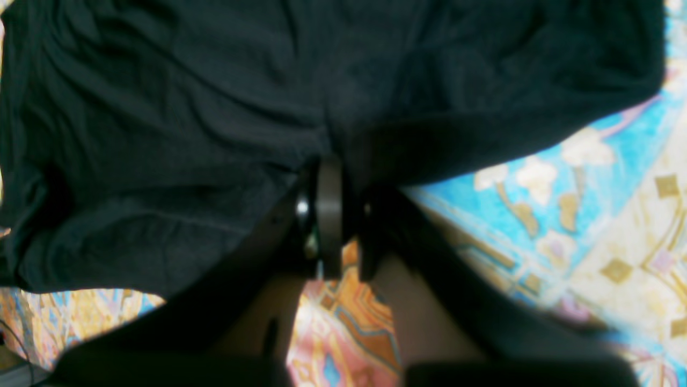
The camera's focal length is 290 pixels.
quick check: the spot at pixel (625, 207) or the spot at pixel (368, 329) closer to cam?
spot at pixel (625, 207)
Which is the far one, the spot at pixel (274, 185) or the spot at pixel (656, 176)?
spot at pixel (274, 185)
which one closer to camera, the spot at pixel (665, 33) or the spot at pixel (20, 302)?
spot at pixel (665, 33)
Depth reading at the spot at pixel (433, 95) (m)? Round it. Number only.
0.12
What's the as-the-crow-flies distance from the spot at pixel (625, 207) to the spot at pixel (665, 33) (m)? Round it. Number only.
0.06
